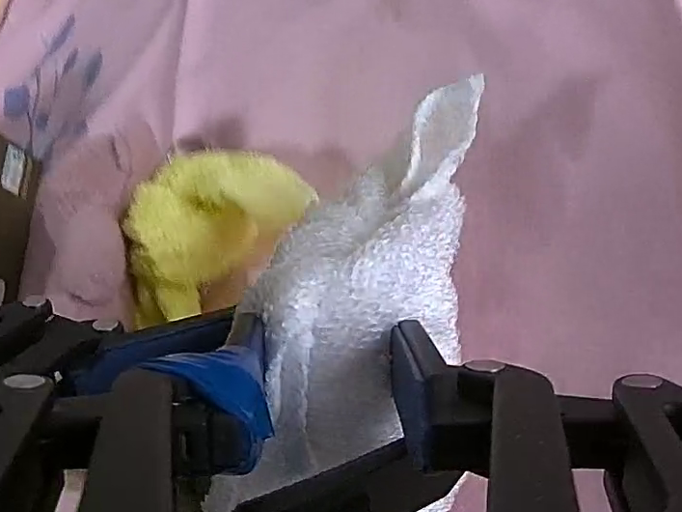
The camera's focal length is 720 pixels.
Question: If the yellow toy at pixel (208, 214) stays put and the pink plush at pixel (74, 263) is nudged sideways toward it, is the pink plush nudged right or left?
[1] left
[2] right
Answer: [2]

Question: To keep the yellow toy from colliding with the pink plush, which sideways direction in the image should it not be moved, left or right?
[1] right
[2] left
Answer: [2]

